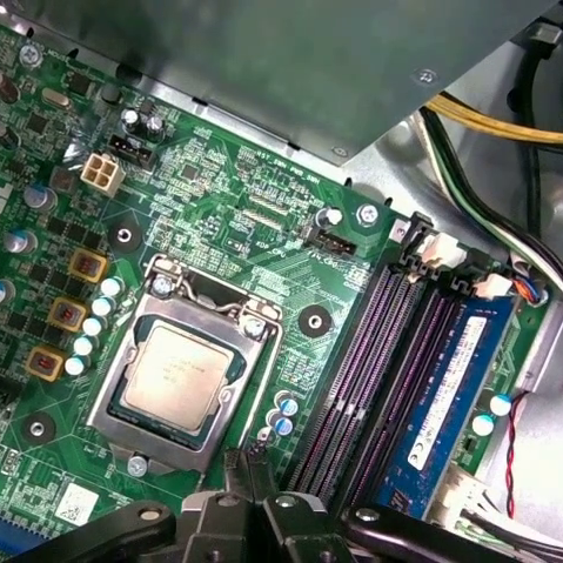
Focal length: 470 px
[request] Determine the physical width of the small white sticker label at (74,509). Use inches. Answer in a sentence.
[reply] Width-wise, the small white sticker label at (74,509) comes in at 0.5 in.
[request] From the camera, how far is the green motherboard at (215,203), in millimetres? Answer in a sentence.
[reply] Looking through the camera, the green motherboard at (215,203) is about 168 mm away.
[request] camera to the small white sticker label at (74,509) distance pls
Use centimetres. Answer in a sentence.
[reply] From the lens, the small white sticker label at (74,509) is about 16.5 cm away.
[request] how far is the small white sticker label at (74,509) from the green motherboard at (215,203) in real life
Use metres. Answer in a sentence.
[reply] The distance of the green motherboard at (215,203) from the small white sticker label at (74,509) is about 0.121 m.
